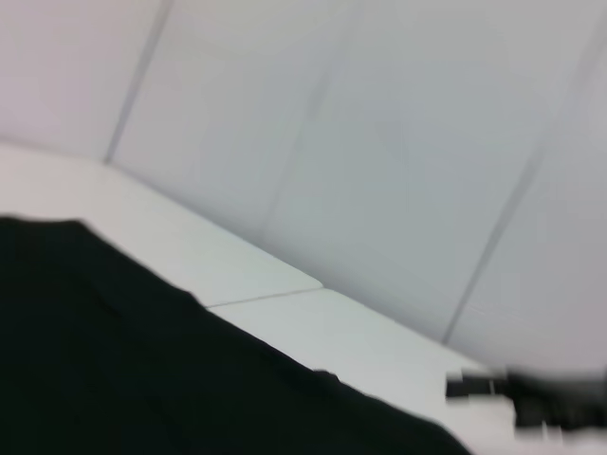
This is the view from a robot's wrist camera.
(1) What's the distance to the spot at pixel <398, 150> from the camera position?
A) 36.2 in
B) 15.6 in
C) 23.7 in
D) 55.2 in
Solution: A
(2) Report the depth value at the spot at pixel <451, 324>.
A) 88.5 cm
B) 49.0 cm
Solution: A
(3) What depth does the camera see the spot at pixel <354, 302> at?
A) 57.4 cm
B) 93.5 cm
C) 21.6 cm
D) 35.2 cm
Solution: B
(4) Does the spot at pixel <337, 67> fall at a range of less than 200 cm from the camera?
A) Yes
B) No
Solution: A
